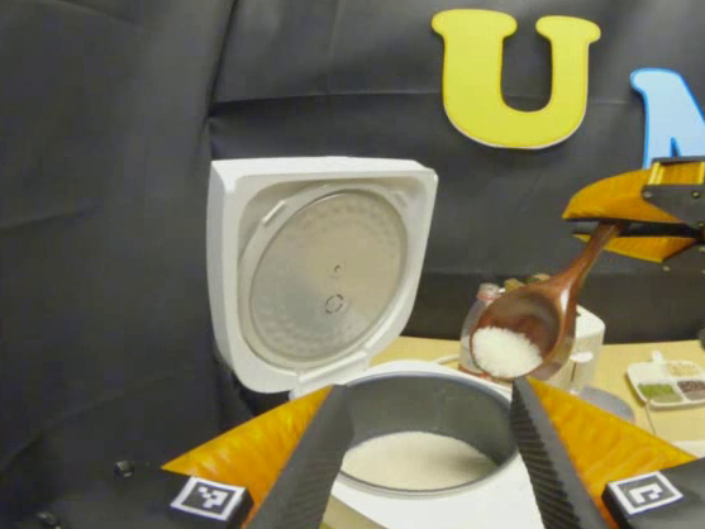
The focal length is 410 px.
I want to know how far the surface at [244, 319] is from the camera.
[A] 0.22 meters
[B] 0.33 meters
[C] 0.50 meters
B
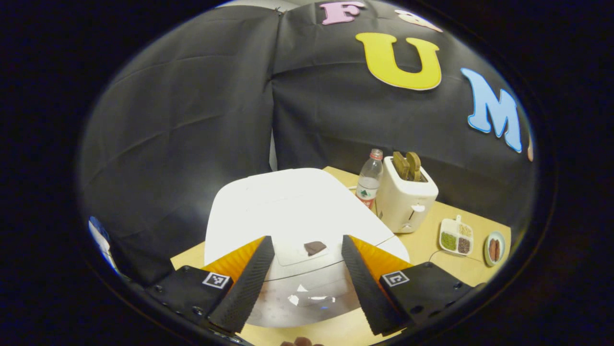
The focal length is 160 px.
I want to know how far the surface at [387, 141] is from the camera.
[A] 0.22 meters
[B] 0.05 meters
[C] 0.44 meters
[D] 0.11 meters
C
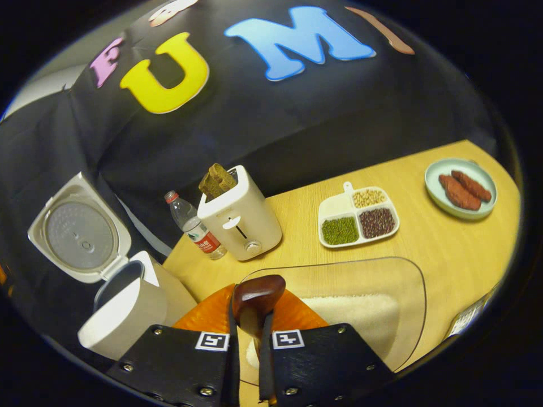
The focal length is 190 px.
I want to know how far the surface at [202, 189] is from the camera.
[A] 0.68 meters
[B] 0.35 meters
B
